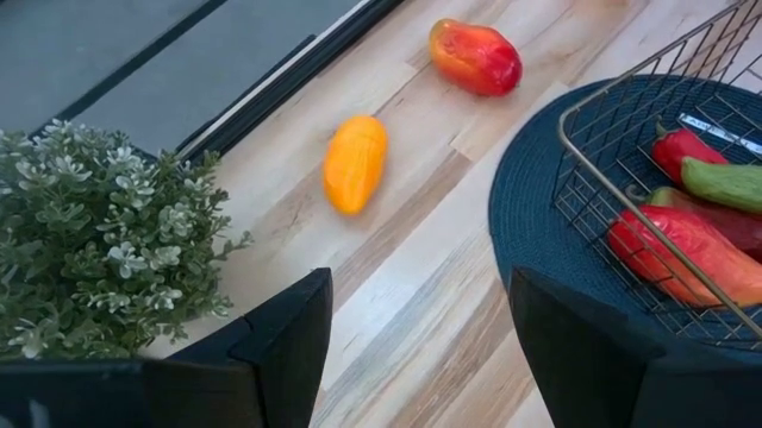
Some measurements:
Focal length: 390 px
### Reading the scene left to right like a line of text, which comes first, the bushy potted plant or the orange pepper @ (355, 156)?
the bushy potted plant

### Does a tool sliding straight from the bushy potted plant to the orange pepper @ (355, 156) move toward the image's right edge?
yes

